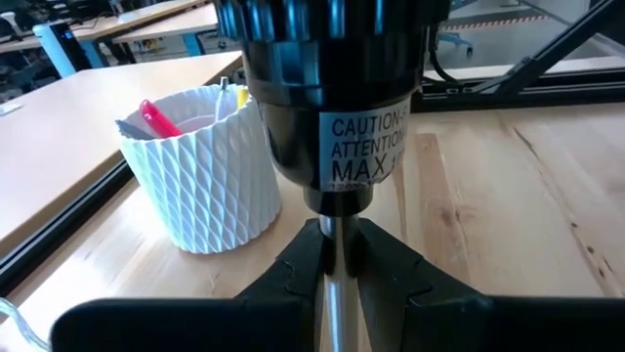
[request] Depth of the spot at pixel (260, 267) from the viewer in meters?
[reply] ~0.273m
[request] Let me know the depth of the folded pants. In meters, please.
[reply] no folded pants in view
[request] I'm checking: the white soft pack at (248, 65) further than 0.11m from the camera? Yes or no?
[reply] can't see any white soft pack
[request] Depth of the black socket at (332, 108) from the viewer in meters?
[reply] ~0.065m
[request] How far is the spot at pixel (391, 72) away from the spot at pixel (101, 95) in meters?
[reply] ~1.060m
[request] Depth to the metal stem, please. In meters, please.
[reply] ~0.091m
